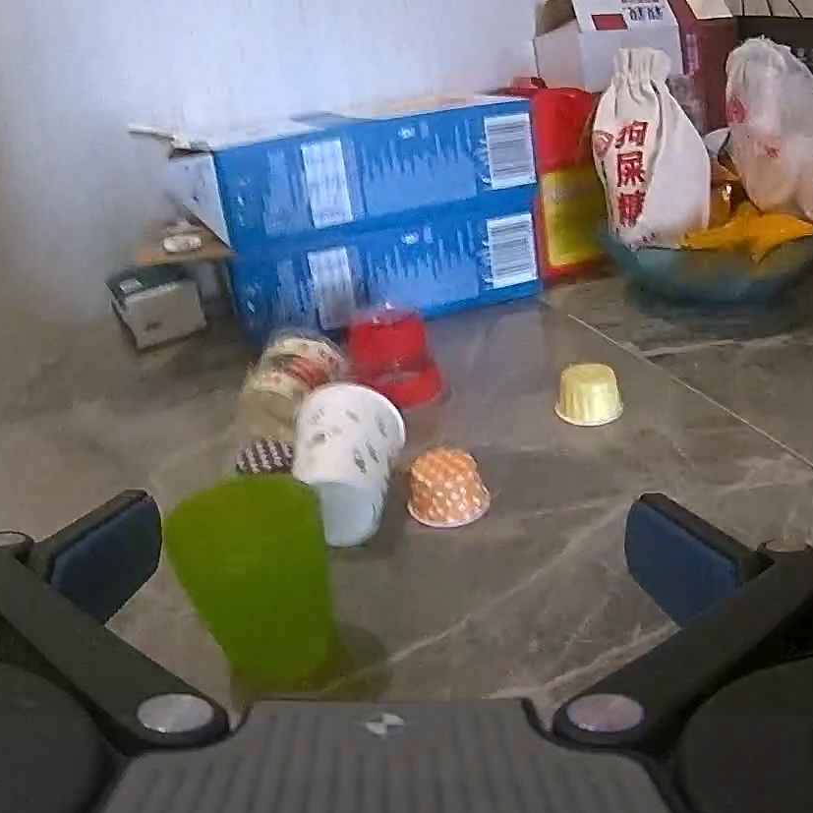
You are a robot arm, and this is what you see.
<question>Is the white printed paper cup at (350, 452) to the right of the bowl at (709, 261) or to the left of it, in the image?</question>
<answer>left</answer>
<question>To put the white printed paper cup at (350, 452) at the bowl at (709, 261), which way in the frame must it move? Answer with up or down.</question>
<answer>up</answer>
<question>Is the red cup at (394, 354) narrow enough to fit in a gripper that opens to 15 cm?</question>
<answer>yes</answer>
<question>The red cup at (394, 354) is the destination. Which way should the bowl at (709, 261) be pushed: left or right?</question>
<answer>left</answer>
